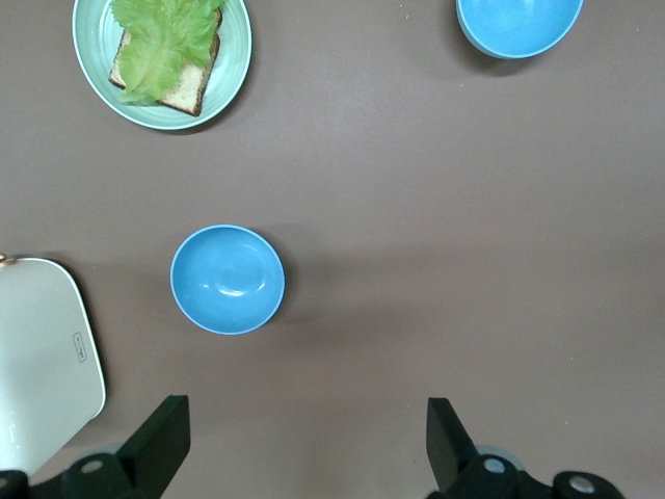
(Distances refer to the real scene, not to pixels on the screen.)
I want to know how far the spot at column 255, row 342 is from the spot at column 591, row 420.
Answer:
49.0 centimeters
Could you estimate how far the spot at column 594, row 293 is from the camera?
Answer:
53.3 centimeters
What depth does the camera see the spot at column 255, row 342 at?
Answer:
54.5 centimeters
What depth does the camera see the spot at column 591, row 420 at?
Answer:
57.0 centimeters
